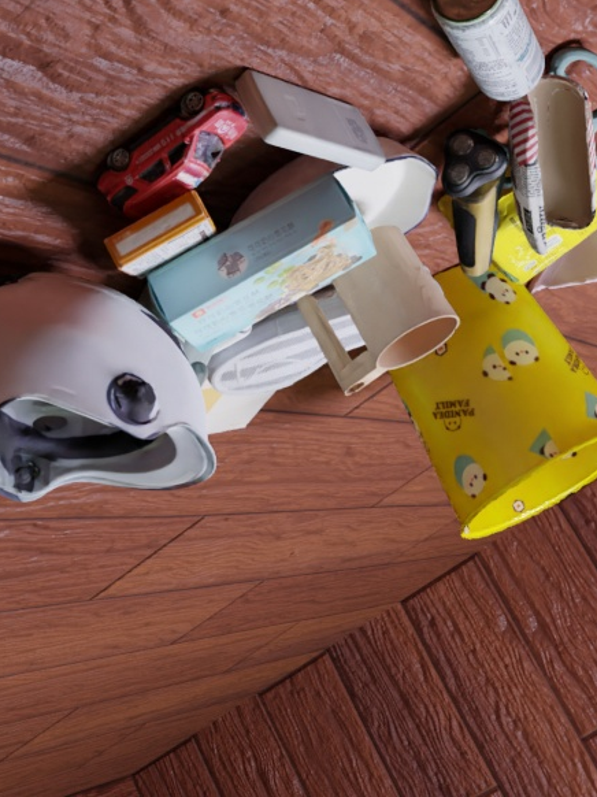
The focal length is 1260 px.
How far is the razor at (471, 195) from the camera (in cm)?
114.3
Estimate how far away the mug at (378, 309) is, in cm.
112.7
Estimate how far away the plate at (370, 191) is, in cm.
110.2
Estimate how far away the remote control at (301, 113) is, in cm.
94.1
